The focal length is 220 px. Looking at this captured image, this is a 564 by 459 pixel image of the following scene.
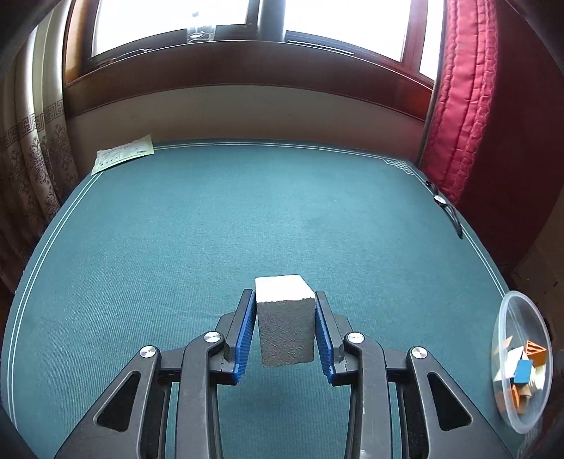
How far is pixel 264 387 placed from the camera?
132 mm

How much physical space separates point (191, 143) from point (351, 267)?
0.394m

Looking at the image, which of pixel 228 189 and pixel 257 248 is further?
pixel 228 189

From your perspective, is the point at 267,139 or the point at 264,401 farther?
the point at 267,139

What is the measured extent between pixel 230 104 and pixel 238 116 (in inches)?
1.40

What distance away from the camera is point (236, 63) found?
1.153ft

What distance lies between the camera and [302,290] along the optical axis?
0.353 feet

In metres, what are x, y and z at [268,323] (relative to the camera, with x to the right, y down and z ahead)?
(-0.006, 0.040, 0.099)

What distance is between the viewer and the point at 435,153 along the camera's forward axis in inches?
16.01

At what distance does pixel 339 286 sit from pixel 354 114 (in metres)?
0.455

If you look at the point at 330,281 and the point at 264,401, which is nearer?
the point at 264,401

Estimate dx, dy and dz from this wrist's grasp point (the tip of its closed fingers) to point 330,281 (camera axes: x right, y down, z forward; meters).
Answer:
(0.048, 0.007, 0.076)

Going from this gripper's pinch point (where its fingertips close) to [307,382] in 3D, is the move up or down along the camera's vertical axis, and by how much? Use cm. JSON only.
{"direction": "down", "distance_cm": 7.3}

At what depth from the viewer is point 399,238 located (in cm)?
26.7

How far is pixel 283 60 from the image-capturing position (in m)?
0.358

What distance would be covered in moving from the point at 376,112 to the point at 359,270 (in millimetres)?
459

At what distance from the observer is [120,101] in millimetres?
340

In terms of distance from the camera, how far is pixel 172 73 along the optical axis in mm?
336

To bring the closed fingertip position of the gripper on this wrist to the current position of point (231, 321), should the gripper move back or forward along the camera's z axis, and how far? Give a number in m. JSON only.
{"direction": "back", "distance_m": 0.041}

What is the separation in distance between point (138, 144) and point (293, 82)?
375 millimetres

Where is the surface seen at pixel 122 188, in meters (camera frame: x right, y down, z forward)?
(-0.259, -0.083, 0.275)

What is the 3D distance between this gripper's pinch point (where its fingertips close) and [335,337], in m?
0.057

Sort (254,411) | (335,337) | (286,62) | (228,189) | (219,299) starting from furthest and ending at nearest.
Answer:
(286,62)
(228,189)
(219,299)
(254,411)
(335,337)

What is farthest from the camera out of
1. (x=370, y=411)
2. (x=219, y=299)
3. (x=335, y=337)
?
(x=219, y=299)

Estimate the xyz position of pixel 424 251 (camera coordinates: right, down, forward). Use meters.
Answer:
(0.198, 0.017, 0.254)

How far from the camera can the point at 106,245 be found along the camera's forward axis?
197 mm

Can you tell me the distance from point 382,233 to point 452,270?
0.122 metres
